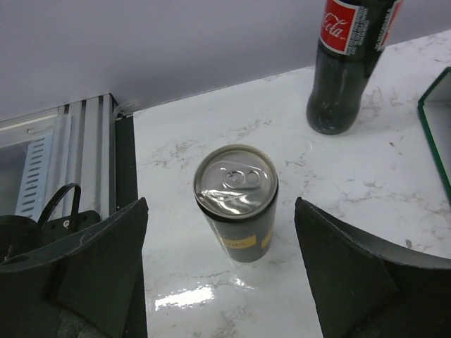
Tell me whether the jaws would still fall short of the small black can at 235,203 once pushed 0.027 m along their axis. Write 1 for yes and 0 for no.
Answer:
0
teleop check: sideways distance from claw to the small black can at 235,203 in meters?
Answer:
right: 0.009 m
